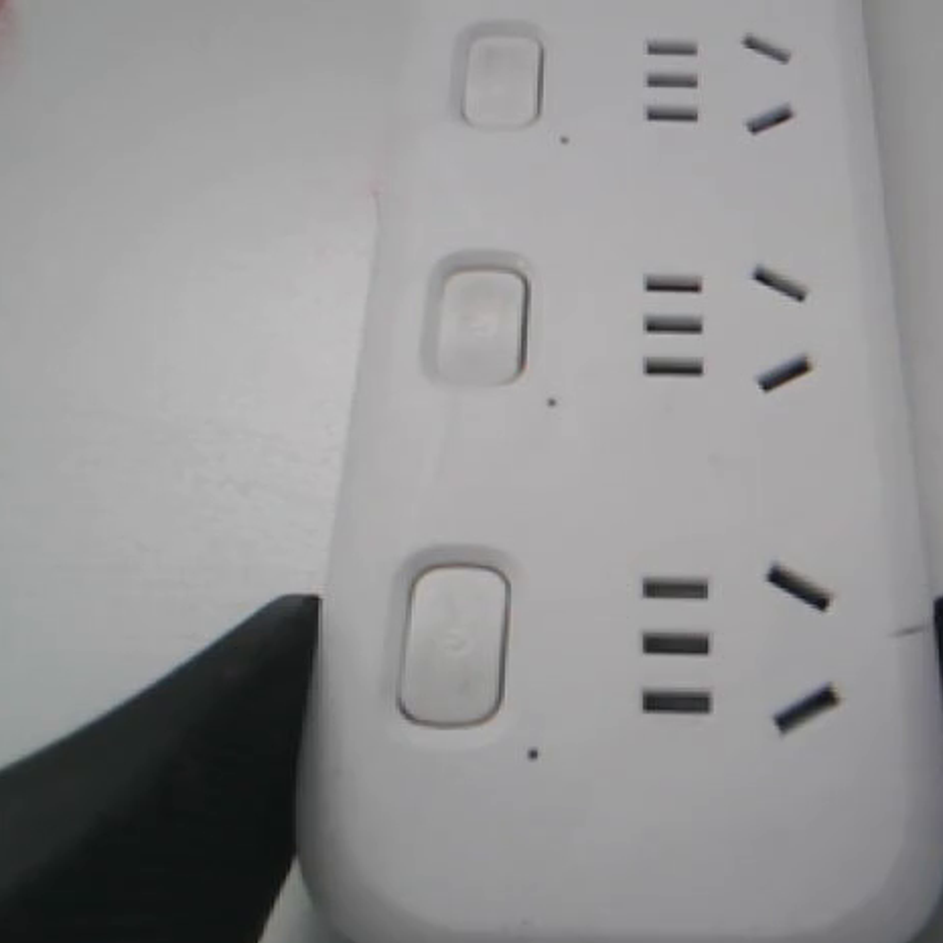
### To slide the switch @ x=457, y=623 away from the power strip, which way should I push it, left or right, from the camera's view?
Left.

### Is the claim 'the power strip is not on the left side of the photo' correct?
Yes.

